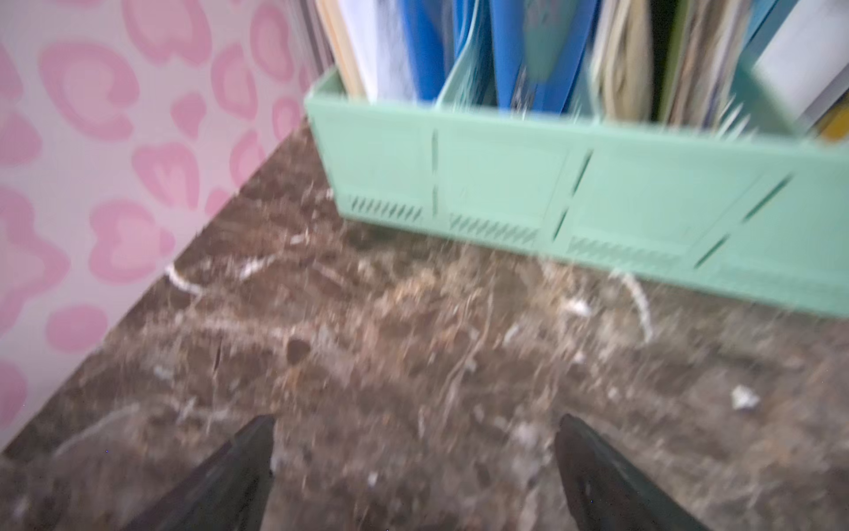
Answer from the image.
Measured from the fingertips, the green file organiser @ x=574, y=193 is 14.8 cm away.
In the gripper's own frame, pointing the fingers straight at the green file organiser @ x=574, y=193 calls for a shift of 9.1 cm to the right and 4.5 cm up.
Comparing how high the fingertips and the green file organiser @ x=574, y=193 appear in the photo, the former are lower.
